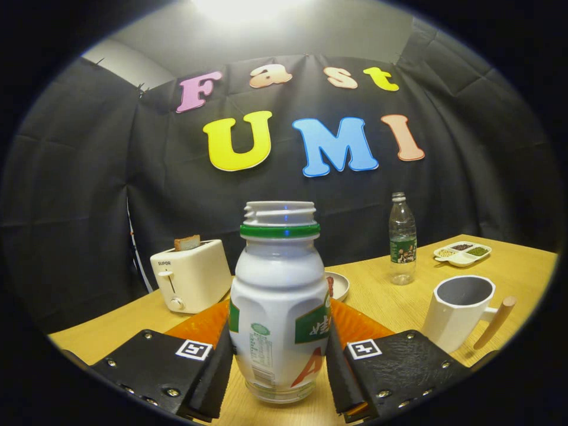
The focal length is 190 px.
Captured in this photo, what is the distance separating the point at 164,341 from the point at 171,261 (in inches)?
11.98

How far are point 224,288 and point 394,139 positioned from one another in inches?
36.76

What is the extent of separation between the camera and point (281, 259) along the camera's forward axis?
0.084m

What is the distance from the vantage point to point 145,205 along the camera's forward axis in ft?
2.374

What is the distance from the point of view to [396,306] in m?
0.255

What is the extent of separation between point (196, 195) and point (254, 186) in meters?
0.245

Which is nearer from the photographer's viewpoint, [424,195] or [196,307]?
[196,307]

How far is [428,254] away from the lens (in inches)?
17.48

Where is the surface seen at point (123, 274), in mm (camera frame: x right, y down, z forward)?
(-753, 321, 628)

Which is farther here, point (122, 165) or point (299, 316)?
point (122, 165)

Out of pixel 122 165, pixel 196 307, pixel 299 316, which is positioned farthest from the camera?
pixel 122 165

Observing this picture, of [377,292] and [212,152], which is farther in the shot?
[212,152]

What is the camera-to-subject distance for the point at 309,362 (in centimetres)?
7.7

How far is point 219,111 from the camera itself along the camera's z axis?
75.6cm

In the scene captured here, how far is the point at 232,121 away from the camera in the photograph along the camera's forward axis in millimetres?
751

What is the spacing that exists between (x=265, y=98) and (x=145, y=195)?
754 millimetres

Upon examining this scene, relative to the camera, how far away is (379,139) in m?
0.731

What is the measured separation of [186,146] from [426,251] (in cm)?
103.8

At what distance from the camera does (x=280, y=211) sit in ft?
0.286

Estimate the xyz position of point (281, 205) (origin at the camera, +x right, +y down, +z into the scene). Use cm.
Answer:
(-0.1, -0.4, 8.8)

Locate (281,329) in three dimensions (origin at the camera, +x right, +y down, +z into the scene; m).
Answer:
(-0.001, 0.062, 0.075)

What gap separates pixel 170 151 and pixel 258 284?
2.997ft

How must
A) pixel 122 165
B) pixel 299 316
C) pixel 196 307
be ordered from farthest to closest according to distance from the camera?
pixel 122 165
pixel 196 307
pixel 299 316
